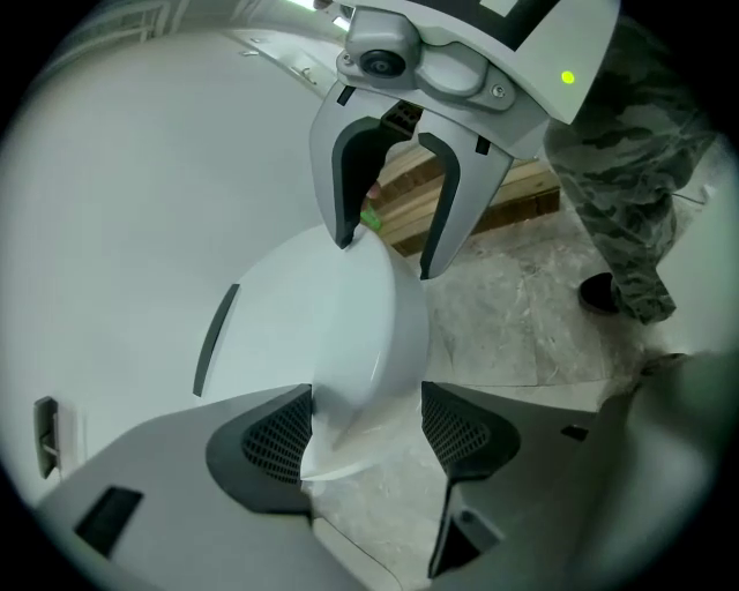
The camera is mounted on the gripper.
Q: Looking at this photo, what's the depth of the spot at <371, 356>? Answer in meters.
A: 0.089 m.
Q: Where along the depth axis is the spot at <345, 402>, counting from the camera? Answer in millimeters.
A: 84 mm.
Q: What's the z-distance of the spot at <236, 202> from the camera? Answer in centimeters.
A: 59.6 cm.
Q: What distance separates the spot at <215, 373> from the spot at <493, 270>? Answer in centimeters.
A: 74.7 cm.
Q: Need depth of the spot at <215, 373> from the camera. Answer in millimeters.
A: 227 mm.
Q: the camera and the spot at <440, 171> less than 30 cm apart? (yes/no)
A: No.
